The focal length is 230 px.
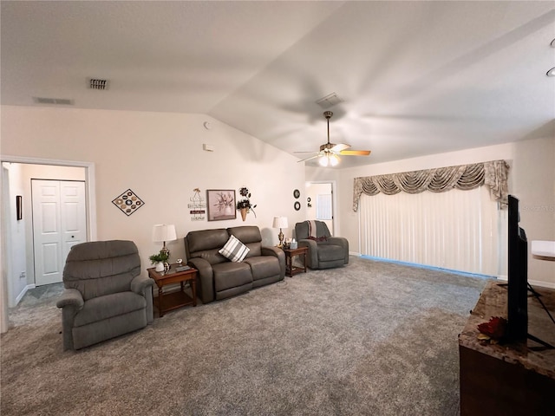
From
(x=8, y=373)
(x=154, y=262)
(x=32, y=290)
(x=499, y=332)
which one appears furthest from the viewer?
(x=32, y=290)

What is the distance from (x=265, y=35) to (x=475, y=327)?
2707 mm

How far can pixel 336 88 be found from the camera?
2824 millimetres

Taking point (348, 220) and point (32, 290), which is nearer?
point (32, 290)

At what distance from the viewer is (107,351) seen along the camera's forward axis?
7.21 ft

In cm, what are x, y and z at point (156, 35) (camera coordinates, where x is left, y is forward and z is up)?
(103, 193, 147)

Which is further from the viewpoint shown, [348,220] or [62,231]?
[348,220]

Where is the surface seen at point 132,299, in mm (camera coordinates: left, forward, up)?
(1587, 2471, -1000)

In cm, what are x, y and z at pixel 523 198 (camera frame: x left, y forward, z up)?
(-401, 368, 16)

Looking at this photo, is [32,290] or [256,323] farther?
[32,290]

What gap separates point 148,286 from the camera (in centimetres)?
260

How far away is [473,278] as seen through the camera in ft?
13.1

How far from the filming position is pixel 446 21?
1.80 meters

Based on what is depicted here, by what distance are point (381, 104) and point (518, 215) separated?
7.86 feet

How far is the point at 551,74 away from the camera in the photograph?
2225mm

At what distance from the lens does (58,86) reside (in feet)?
8.11

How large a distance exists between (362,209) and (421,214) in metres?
1.39

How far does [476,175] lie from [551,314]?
344 cm

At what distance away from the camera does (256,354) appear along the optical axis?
6.94ft

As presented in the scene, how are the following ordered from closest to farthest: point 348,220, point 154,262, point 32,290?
point 154,262
point 32,290
point 348,220

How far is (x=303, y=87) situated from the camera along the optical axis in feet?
9.48

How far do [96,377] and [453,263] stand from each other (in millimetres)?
5559

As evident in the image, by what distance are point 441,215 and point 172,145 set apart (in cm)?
526
